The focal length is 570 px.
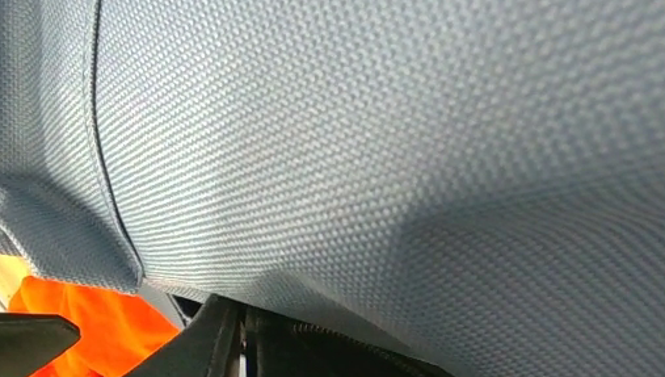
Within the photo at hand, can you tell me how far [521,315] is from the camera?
8.2cm

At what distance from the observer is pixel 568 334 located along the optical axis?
8.1 cm

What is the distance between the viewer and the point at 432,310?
3.34 inches

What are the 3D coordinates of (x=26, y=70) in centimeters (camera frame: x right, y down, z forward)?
(-6.7, -2.6, 11.8)

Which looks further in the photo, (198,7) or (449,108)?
(198,7)

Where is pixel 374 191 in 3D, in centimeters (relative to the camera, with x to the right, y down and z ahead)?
(0.5, 0.0, 7.7)

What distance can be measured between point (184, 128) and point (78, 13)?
0.034 metres

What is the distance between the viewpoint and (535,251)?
0.248 ft

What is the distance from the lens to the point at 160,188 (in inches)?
4.27

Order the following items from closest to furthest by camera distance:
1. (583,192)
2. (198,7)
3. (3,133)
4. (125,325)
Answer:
(583,192), (198,7), (3,133), (125,325)

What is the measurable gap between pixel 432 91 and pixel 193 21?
0.142 ft

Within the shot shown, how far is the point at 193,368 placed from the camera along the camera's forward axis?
0.084m

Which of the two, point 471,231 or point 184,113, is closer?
point 471,231

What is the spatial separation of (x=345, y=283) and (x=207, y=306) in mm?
41

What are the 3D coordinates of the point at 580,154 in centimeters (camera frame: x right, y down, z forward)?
(2.6, -0.4, 6.4)

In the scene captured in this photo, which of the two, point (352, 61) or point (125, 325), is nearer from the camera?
point (352, 61)

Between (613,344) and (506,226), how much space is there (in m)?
0.024

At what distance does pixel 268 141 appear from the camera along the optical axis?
87mm

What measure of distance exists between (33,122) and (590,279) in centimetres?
11.5

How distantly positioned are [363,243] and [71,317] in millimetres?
330

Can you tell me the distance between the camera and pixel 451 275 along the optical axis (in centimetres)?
8.1

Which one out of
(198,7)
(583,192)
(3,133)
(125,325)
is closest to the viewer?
(583,192)

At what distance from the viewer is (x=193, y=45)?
92mm
